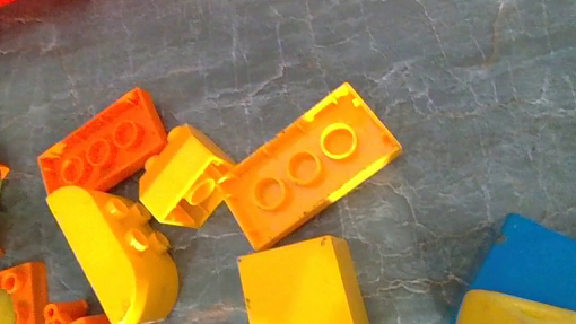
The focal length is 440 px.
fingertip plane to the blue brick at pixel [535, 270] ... 1.8 cm
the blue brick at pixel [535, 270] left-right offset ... Right 7.7 cm
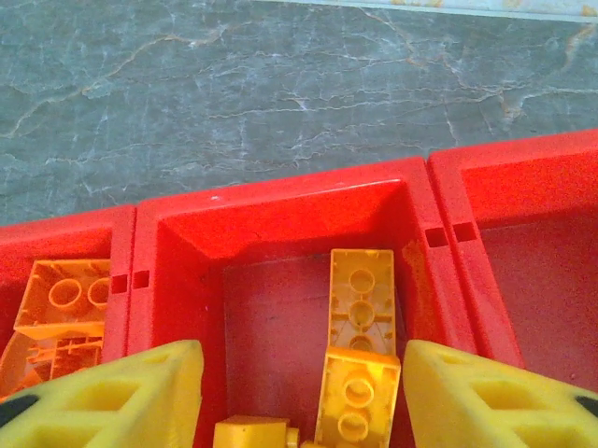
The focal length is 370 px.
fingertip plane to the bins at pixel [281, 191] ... 6.7 cm
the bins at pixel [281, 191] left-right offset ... Left 0.9 cm
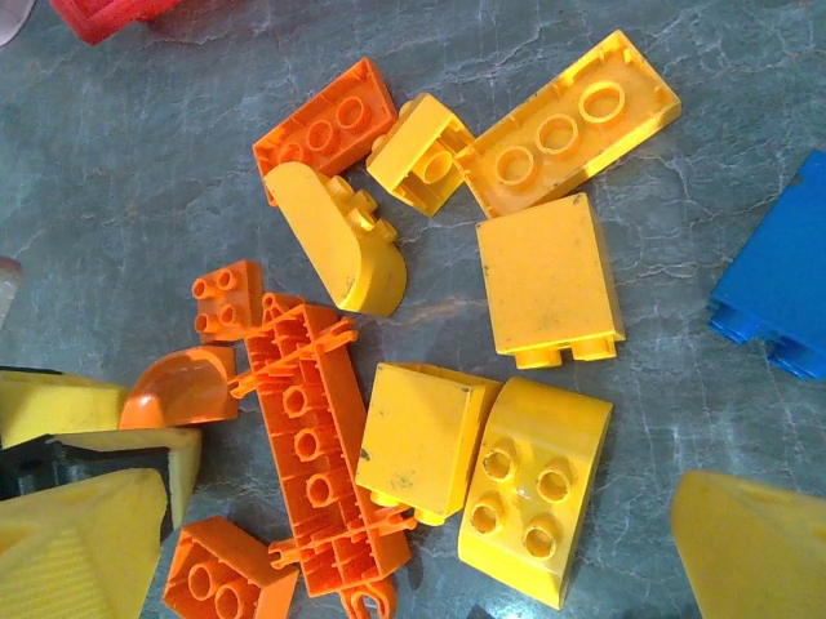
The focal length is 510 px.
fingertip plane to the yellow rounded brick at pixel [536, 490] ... 3.5 cm
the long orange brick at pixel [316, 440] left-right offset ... Left 3.6 cm
